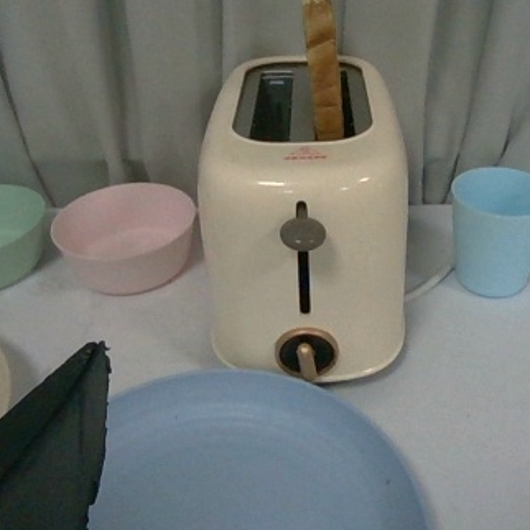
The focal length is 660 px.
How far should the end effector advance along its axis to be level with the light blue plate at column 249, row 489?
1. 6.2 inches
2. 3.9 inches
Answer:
1
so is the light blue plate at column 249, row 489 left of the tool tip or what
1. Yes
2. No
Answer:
1
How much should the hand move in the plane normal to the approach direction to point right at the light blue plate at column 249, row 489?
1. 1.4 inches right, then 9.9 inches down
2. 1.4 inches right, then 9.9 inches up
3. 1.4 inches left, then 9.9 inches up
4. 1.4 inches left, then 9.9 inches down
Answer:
4
